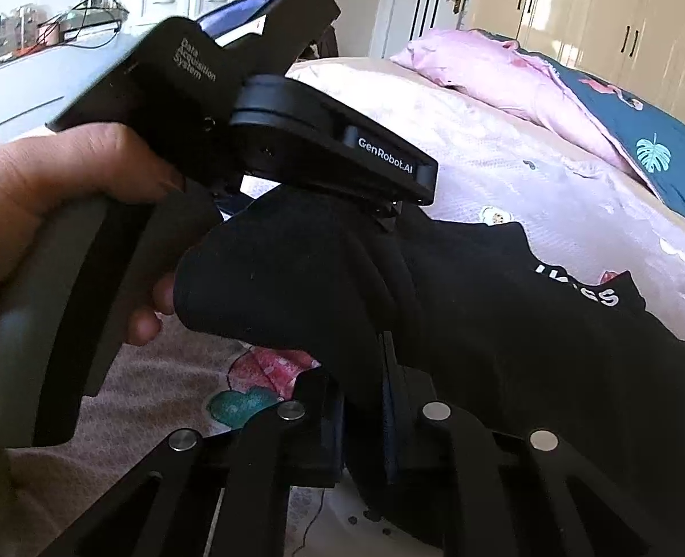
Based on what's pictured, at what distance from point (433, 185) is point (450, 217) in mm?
180

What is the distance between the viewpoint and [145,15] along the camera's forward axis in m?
0.888

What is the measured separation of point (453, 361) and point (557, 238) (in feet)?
0.775

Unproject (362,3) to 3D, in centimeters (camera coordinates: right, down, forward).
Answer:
(13.7, -241.3, 239.1)

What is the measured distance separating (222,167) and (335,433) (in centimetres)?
8.9

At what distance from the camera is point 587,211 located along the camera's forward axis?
387 millimetres

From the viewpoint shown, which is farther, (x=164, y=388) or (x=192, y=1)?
(x=192, y=1)

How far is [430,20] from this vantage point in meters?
2.371

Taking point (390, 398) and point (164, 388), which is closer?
point (390, 398)

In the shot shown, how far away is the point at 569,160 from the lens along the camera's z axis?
1.716 feet

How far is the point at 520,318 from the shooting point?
197mm

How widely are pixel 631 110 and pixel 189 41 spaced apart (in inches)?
45.50

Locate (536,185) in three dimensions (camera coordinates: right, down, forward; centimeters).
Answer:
(25.7, -12.0, 40.2)

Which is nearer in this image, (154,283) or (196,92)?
(196,92)

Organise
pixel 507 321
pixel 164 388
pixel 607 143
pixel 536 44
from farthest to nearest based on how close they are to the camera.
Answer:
pixel 536 44
pixel 607 143
pixel 507 321
pixel 164 388

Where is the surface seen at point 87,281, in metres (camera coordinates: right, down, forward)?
(-0.074, 0.002, 0.081)

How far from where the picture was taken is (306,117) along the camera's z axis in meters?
0.098

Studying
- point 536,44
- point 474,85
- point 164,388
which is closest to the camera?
point 164,388

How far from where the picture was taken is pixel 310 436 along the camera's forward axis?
2.98 inches

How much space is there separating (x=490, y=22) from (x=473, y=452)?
2.756 meters

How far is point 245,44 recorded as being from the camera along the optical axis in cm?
9.4

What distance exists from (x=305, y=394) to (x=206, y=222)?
0.074 m

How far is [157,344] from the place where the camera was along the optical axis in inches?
6.39
